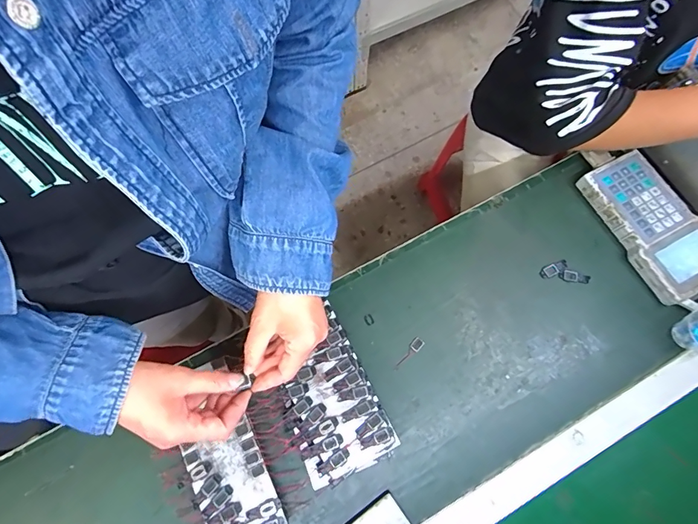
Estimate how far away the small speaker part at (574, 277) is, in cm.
55.6
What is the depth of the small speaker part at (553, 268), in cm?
55.9
